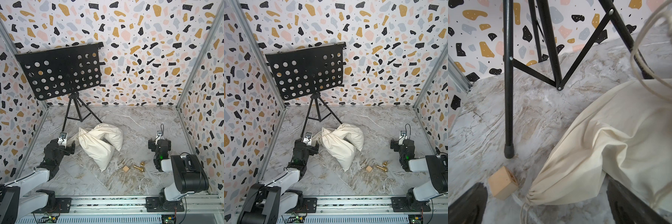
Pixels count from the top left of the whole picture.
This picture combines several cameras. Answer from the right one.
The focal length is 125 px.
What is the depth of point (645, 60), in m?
0.31
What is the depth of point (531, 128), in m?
0.26
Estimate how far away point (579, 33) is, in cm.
41.6
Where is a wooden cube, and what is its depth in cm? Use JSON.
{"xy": [502, 185], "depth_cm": 17.5}
